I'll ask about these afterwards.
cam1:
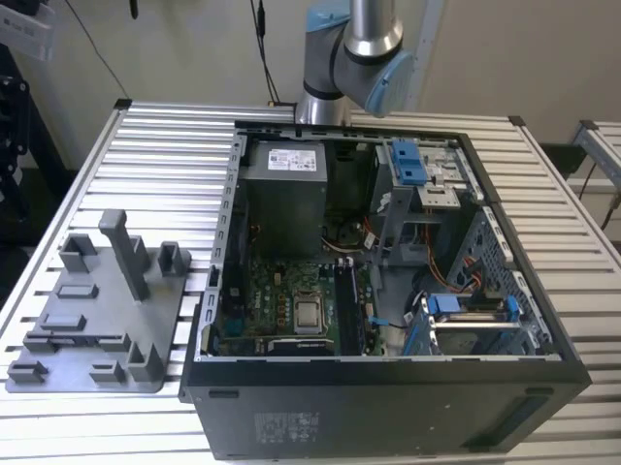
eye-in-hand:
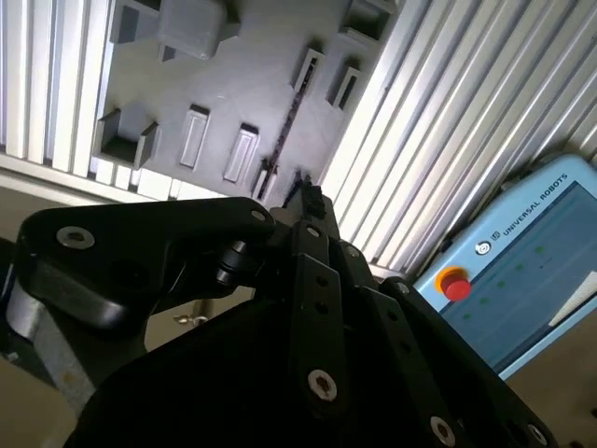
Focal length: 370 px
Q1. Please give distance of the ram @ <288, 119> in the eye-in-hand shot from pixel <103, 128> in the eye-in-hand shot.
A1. I'd say 15.7 centimeters.

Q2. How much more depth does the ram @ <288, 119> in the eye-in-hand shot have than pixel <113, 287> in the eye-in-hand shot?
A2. Depth difference is 27.5 centimeters.

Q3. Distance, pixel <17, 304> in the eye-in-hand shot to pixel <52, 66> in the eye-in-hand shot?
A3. It comes to 32.5 centimeters.

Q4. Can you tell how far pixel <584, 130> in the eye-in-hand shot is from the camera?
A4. Roughly 37.3 centimeters from the viewpoint.

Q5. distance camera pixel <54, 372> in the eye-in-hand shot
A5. The camera is 6.6 centimeters from pixel <54, 372> in the eye-in-hand shot.

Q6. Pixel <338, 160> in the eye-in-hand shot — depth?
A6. The camera is 37.2 centimeters from pixel <338, 160> in the eye-in-hand shot.

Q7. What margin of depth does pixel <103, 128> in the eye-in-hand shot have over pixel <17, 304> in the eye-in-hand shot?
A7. That's about 23.1 centimeters.

